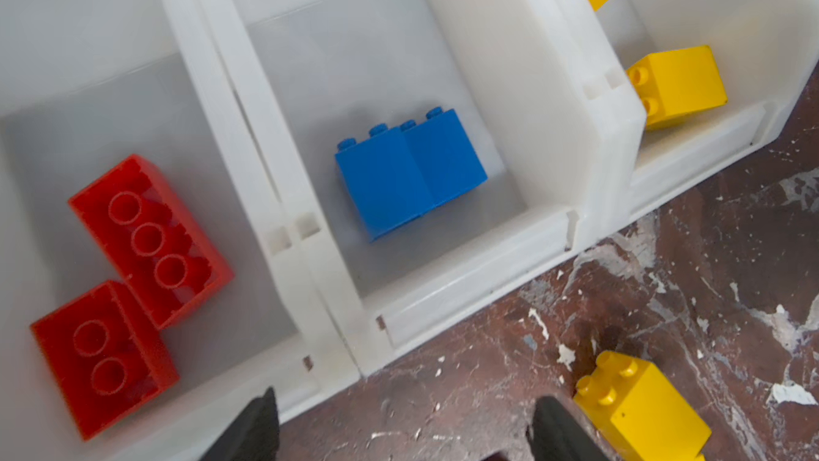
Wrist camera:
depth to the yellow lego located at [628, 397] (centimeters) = 18.2
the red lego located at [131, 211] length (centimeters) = 6.5
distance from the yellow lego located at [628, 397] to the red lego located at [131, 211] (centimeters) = 23.0
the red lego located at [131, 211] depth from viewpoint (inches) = 7.0
